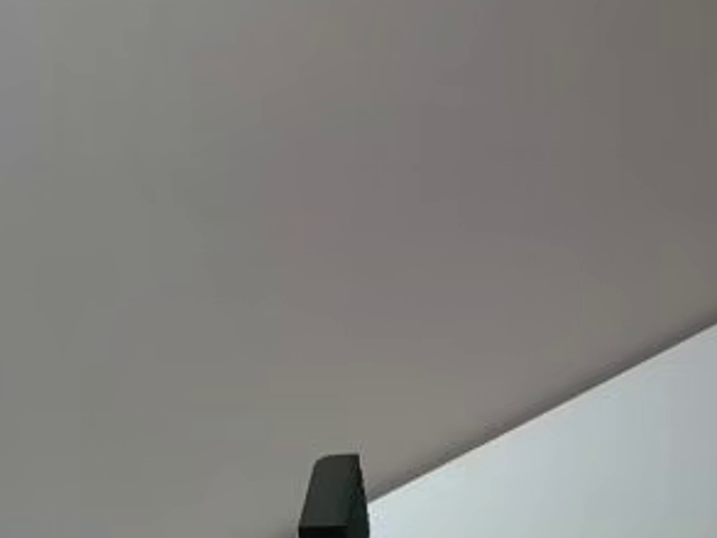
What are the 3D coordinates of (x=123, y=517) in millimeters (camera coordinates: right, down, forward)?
(-126, 134, 573)

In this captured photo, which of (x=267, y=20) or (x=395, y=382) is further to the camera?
(x=395, y=382)

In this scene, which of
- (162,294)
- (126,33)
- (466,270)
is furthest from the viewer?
(466,270)

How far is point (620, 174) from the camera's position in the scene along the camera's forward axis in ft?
1.933

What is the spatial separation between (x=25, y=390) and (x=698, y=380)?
15.04 inches

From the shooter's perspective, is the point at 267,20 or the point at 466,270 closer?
the point at 267,20

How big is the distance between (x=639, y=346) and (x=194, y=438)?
0.932ft

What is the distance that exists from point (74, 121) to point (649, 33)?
33.3 cm

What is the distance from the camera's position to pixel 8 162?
506 mm

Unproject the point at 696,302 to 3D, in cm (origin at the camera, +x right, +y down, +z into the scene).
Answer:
(22.7, 2.3, 63.1)

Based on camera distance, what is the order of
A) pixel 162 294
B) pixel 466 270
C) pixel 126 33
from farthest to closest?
pixel 466 270, pixel 162 294, pixel 126 33

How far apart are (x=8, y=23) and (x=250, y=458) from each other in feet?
0.884

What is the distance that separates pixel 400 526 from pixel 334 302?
0.436 feet

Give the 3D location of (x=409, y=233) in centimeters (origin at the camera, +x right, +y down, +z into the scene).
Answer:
(3.1, -2.1, 56.6)

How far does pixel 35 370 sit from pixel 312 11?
0.774 feet

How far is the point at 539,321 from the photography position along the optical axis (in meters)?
0.605

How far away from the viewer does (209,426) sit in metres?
0.570

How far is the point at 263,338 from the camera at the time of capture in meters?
0.563

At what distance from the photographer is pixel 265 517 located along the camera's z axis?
0.596 meters

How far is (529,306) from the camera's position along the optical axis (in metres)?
0.600

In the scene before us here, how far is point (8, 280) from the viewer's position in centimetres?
52.2

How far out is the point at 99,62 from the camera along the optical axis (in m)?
0.502

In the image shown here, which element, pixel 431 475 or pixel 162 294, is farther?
pixel 431 475
